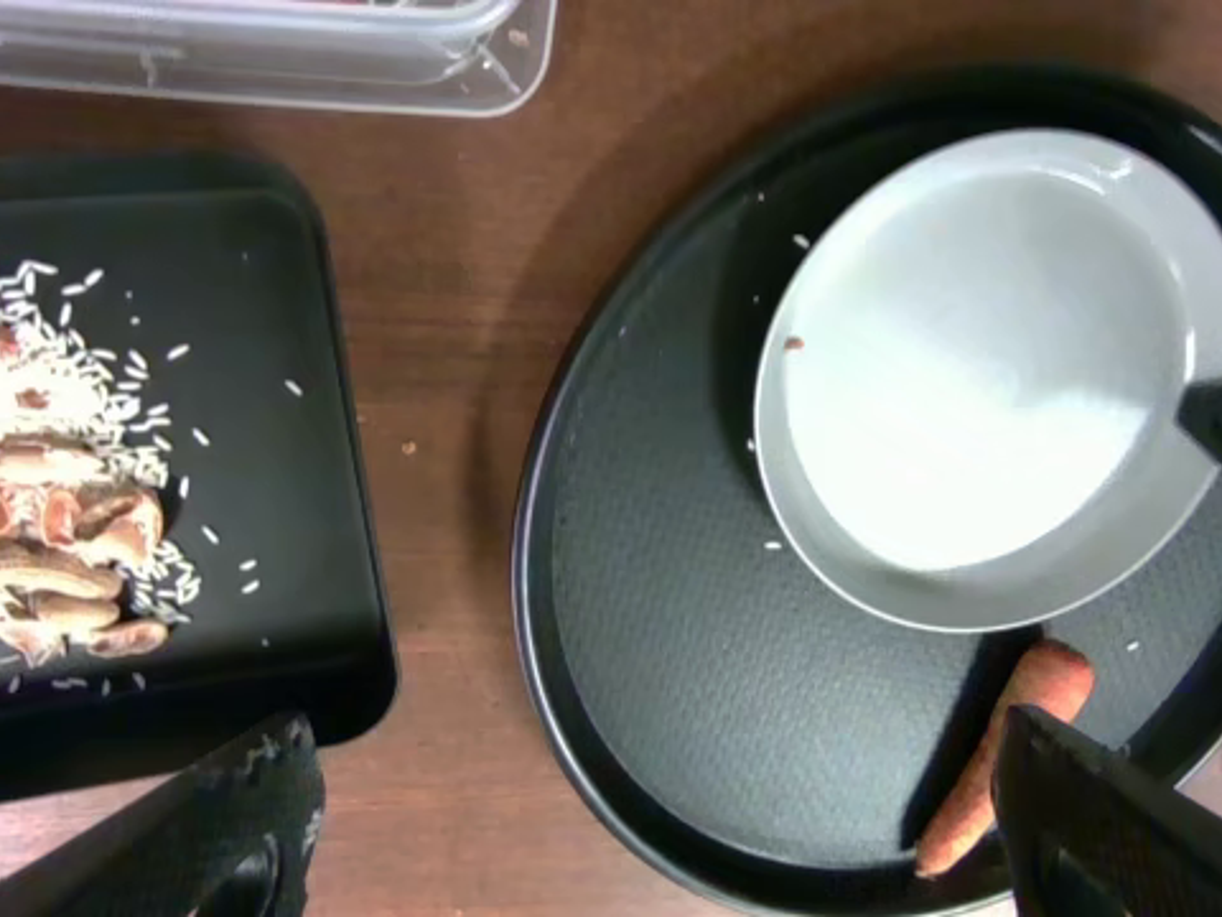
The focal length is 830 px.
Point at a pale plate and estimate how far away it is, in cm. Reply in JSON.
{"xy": [1014, 304], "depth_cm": 32.2}
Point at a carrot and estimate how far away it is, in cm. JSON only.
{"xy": [1050, 683], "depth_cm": 35.0}
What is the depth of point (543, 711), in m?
0.305
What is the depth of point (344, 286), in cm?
27.3
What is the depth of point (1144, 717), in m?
0.401
